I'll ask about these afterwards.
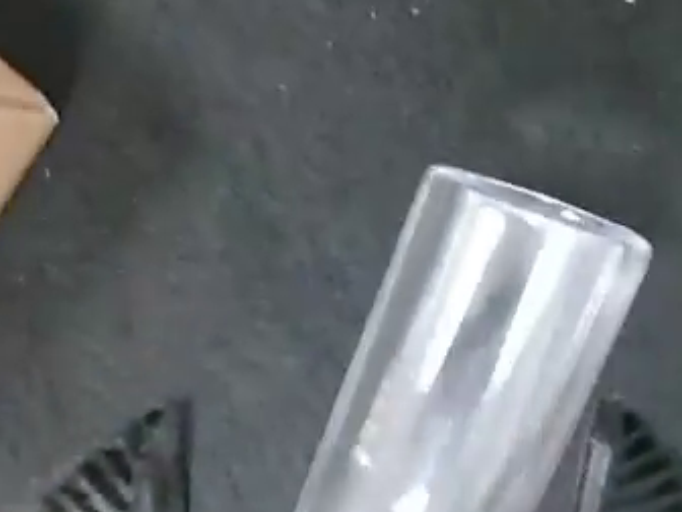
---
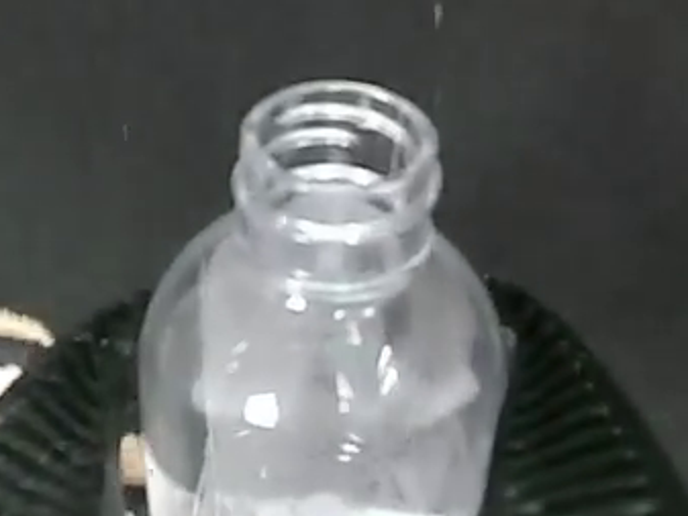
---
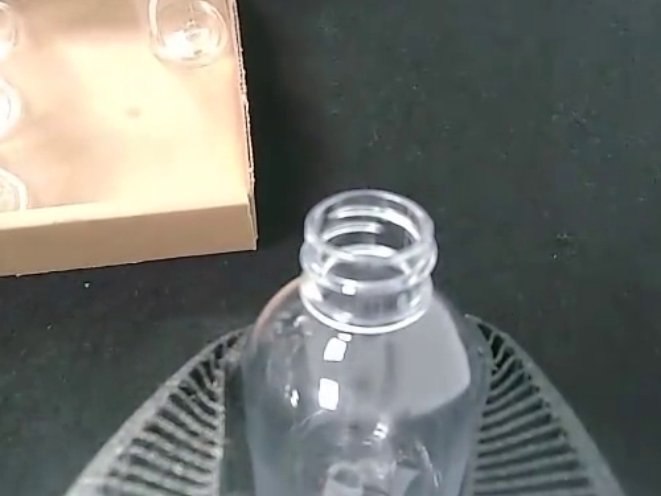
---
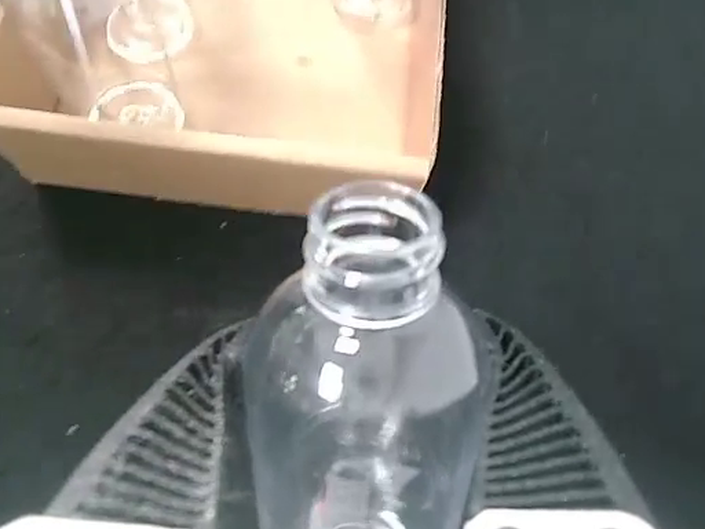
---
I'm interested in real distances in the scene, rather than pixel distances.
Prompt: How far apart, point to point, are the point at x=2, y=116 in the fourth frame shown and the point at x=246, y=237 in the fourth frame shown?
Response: 9.3cm

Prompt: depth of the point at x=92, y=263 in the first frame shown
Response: 21.4cm

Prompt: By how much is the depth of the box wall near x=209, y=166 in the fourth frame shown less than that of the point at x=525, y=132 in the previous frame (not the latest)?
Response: 6.7cm

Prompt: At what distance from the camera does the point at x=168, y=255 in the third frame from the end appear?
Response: 18.9cm

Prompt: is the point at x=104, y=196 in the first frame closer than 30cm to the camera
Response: yes

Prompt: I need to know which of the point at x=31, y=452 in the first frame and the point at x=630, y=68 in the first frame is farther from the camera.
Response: the point at x=31, y=452 in the first frame

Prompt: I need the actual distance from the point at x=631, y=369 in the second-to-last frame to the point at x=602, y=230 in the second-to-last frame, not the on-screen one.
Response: 6.4cm

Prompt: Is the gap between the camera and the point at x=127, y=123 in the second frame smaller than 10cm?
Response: no

